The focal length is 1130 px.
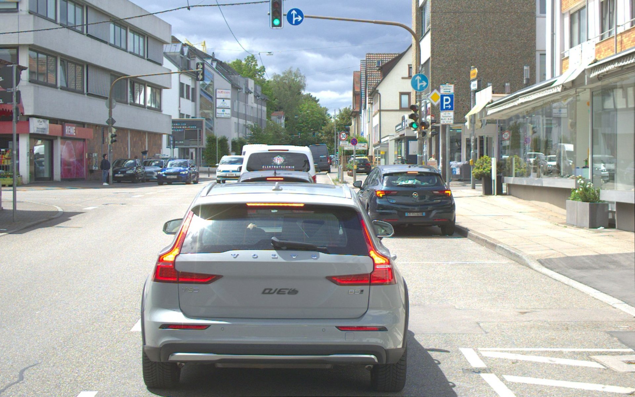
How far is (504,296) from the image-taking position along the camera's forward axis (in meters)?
14.0

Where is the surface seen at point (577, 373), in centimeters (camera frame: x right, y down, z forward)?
(208, 141, 900)

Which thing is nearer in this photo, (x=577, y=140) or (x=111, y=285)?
(x=111, y=285)

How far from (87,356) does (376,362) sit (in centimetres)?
332

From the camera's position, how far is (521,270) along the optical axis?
16897 mm

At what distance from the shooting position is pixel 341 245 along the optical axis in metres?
8.96

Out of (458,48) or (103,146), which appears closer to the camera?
(458,48)

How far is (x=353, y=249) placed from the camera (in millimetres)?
7270

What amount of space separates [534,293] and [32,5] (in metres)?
49.6

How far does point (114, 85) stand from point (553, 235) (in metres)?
55.5

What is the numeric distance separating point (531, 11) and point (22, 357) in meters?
48.0

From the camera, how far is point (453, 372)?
917 cm

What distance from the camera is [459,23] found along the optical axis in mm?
54567

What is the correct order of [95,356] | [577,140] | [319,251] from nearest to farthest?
[319,251] → [95,356] → [577,140]

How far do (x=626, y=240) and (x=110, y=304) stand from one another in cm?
1048

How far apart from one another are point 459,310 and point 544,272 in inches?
172

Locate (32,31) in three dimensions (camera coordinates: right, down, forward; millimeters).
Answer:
(-14669, -8389, 58725)

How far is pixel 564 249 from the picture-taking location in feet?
61.2

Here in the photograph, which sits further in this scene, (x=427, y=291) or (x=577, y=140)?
(x=577, y=140)

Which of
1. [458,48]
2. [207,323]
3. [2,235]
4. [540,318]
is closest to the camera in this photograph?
[207,323]

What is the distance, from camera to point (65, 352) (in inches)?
383

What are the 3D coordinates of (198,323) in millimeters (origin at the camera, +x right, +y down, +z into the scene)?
(-741, 815, 7198)

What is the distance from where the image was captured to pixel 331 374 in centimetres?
758
